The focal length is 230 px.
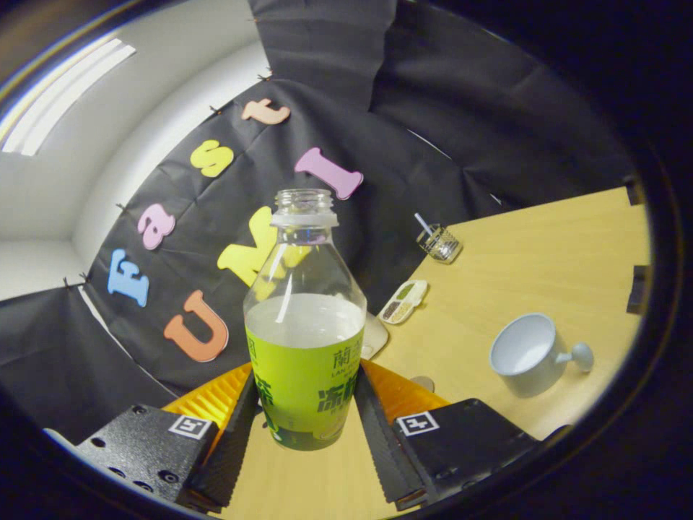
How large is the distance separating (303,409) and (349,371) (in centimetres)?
3.3

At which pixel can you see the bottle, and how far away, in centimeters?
(304, 325), 8.7 centimeters

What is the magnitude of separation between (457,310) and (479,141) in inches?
30.69

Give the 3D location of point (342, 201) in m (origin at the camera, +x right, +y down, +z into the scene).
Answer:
(-0.010, -0.252, 0.861)

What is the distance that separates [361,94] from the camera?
785 millimetres

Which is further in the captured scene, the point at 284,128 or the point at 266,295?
the point at 284,128

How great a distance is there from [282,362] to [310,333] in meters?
0.020

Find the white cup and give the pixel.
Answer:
(530,353)

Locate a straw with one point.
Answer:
(423,224)

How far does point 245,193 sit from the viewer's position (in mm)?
827

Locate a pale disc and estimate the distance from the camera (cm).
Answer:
[374,335], 51.7 cm

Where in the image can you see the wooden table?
(547, 253)

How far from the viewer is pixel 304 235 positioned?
9.7cm

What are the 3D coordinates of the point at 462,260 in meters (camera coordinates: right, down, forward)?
(0.320, -0.001, 0.581)

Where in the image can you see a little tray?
(405, 301)

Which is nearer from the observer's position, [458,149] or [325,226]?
[325,226]

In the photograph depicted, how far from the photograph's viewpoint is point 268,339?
87mm

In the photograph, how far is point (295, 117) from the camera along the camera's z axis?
84.1 centimetres

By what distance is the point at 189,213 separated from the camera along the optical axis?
78.7 centimetres

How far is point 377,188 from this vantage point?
0.875m

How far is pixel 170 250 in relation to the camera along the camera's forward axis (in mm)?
775

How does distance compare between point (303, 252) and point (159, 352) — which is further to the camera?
point (159, 352)

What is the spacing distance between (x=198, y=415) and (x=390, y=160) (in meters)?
1.022
